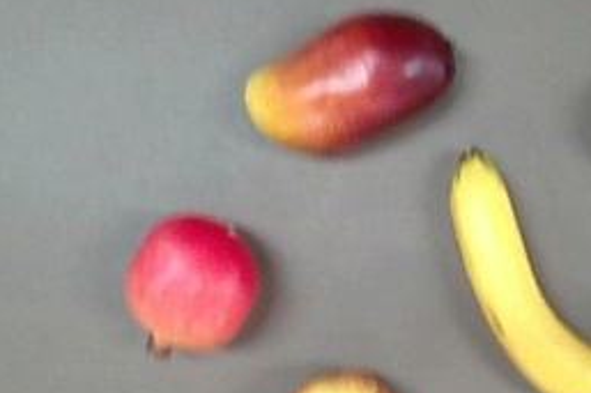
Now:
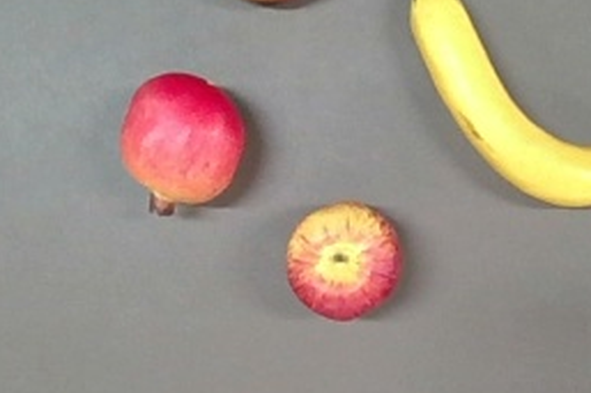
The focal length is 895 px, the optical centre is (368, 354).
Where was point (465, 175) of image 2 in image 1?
[482, 360]
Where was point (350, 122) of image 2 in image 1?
[371, 286]
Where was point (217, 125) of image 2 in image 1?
[230, 280]
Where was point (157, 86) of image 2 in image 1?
[175, 229]
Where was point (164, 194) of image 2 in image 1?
[164, 338]
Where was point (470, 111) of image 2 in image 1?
[498, 304]
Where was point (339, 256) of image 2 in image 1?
out of view
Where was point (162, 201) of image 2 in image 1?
[160, 343]
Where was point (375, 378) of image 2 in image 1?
out of view
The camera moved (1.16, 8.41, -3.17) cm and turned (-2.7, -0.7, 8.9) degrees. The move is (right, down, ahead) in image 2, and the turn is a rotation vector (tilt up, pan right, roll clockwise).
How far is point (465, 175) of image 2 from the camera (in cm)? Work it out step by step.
In image 1: (482, 360)
Lens distortion: small
Corrected for the turn = (482, 360) rotated by (2.7, 0.7, -8.9) degrees = (490, 299)
Disparity in y = 299 - 175 = 124 px
Pixels from centre = 299 - 354 = -55 px
Depth = (focal length * move down - pixels from centre * move ahead) / disparity = (895 * 8.41 - (-55) * (-3.17)) / 124 = (7526.95 - 174.35) / 124 = 7352.6 / 124 = 59.3 cm
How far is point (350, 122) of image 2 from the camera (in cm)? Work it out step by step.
In image 1: (371, 286)
Lens distortion: small
Corrected for the turn = (371, 286) rotated by (2.7, 0.7, -8.9) degrees = (368, 243)
Disparity in y = 243 - 122 = 121 px
Pixels from centre = 243 - 354 = -111 px
Depth = (focal length * move down - pixels from centre * move ahead) / disparity = (895 * 8.41 - (-111) * (-3.17)) / 121 = (7526.95 - 351.87) / 121 = 7175.08 / 121 = 59.3 cm
